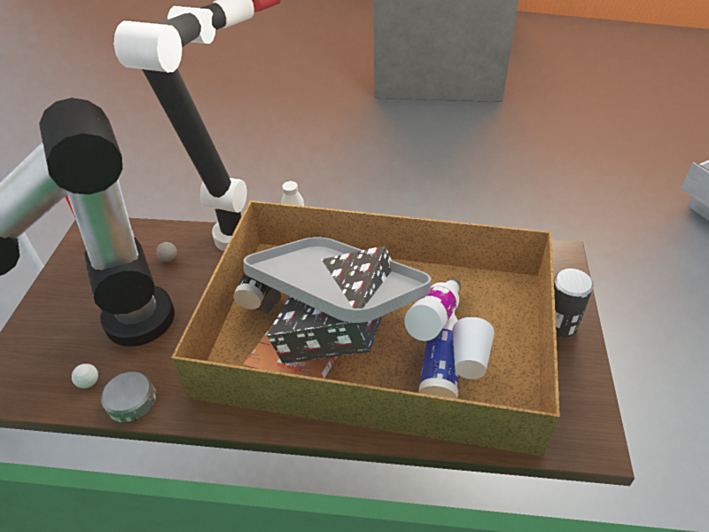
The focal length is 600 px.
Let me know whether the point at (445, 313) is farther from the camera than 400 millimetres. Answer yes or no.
yes
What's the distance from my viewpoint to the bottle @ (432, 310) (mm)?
approx. 937 millimetres
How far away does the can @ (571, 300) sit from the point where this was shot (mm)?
approx. 1029 millimetres
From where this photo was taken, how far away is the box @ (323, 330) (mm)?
approx. 927 millimetres
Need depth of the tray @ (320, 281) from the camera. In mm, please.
approx. 1033 millimetres
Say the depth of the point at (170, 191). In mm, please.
approx. 2549 millimetres
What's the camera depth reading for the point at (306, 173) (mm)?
approx. 2604 millimetres
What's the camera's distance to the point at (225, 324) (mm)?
approx. 1153 millimetres
